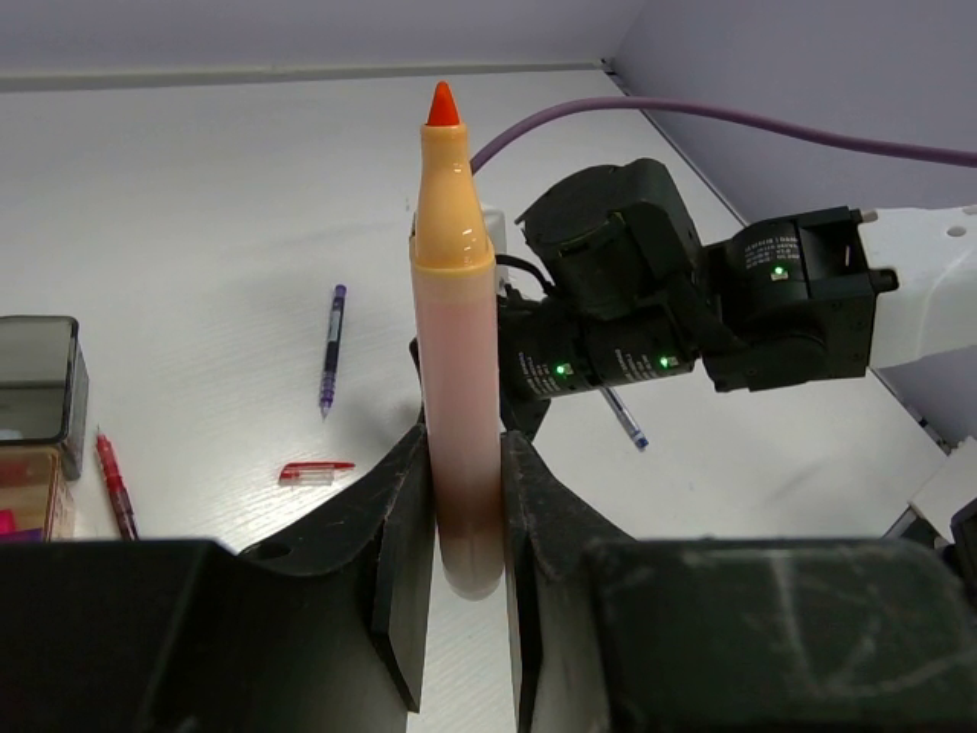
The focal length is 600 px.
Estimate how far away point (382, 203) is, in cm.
56.7
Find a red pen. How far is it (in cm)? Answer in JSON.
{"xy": [112, 481], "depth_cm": 35.3}
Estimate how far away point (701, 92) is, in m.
0.850
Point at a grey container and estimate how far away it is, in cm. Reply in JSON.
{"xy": [34, 374], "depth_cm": 35.6}
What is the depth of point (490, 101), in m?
0.727
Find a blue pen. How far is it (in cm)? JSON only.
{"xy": [623, 417], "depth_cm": 53.8}
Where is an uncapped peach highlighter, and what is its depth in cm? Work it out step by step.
Pixel: (457, 382)
Edges: (418, 344), (496, 337)
Apparent size = √((496 - 418)² + (344 - 337)²) = 78 px
True size ≈ 1.4 cm
Depth = focal length · true size / apparent size = 600 · 1.4 / 78 = 10.8 cm
